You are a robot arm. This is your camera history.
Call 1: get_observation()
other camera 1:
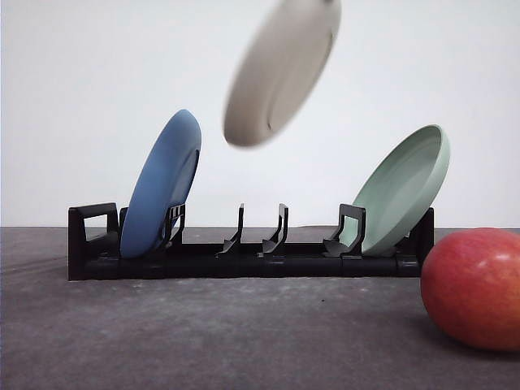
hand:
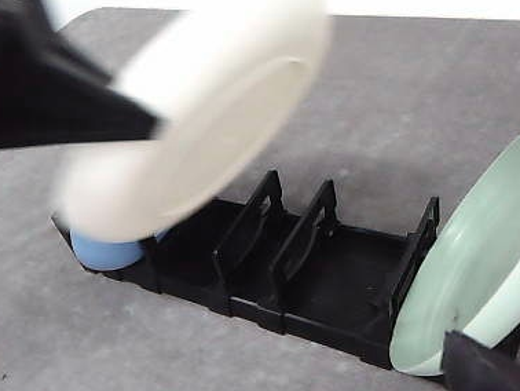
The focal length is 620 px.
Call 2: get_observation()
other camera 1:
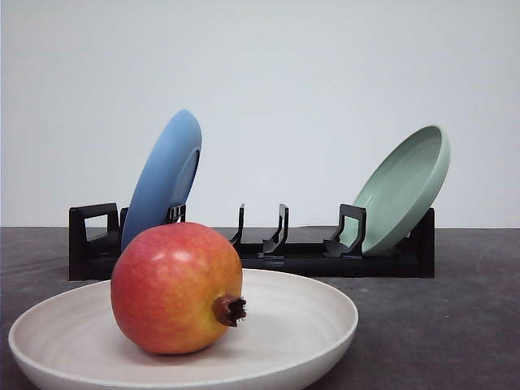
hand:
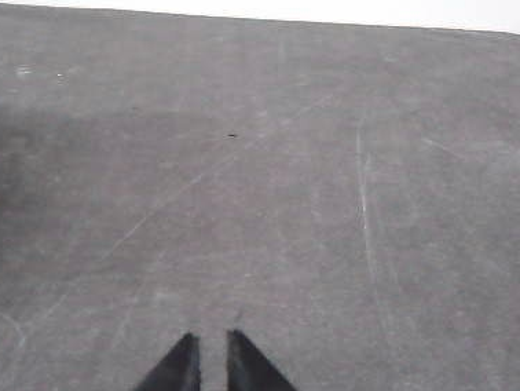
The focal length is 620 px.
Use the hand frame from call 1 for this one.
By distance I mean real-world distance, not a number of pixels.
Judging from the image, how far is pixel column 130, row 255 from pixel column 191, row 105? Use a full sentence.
The Euclidean distance from pixel column 130, row 255 to pixel column 191, row 105 measures 26.3cm.
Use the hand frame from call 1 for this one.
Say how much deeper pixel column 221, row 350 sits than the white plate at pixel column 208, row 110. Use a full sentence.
Behind the white plate at pixel column 208, row 110, at a greater camera distance, sits pixel column 221, row 350, by 19.1cm.
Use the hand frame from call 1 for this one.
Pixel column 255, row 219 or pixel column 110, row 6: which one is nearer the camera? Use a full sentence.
Of pixel column 110, row 6 and pixel column 255, row 219, the one nearer the lens is pixel column 255, row 219.
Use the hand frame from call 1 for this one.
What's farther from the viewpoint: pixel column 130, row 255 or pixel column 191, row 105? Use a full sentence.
Of the two, pixel column 130, row 255 and pixel column 191, row 105, the farther is pixel column 130, row 255.
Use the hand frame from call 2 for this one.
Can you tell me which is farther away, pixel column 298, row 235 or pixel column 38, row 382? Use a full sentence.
When pixel column 298, row 235 and pixel column 38, row 382 are compared by camera distance, the farther is pixel column 298, row 235.
